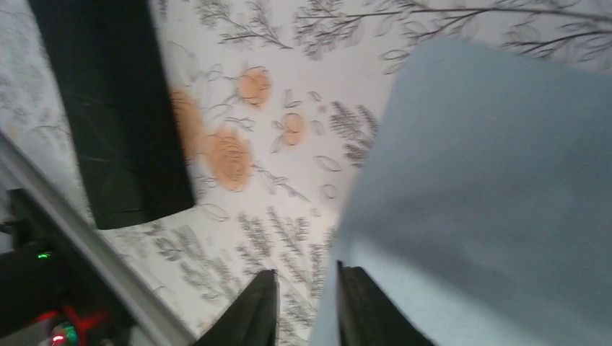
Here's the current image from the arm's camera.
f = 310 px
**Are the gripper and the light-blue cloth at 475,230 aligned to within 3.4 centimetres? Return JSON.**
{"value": false}

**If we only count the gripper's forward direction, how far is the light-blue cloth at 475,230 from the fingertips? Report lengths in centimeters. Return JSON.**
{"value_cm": 1.3}

